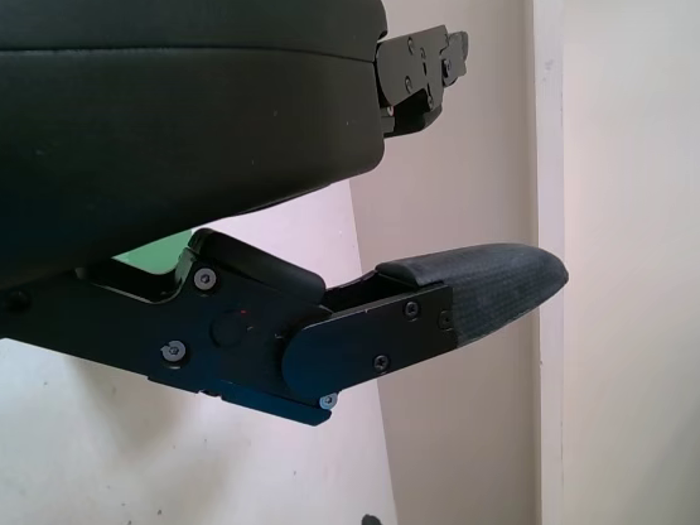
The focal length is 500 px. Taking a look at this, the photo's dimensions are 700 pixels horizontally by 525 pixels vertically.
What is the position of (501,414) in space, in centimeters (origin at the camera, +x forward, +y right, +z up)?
(67.6, 20.7, -20.9)

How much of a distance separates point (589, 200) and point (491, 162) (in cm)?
12.1

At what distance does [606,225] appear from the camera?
57.8 centimetres

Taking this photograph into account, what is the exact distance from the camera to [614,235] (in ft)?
1.900

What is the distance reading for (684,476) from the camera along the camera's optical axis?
2.126 feet

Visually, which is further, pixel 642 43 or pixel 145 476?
pixel 642 43

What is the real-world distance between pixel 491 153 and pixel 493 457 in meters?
0.424

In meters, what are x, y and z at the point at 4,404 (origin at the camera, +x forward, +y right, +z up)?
(0.185, -0.133, -0.055)

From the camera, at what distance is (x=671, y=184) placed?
0.549m

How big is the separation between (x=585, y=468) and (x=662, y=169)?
41.1cm

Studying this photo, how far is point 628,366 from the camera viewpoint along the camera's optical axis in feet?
2.043

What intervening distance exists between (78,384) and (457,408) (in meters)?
0.563

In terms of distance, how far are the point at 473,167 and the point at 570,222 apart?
132 mm

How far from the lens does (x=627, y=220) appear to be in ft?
1.874

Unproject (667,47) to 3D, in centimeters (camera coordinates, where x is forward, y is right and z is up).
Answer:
(51.4, 32.6, 22.0)

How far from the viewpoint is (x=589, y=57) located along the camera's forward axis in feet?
1.745

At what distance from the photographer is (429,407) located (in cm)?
70.0

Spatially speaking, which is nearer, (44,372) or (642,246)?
(44,372)

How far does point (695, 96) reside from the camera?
0.519 m

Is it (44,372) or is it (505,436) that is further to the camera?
(505,436)

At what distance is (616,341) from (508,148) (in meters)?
0.278
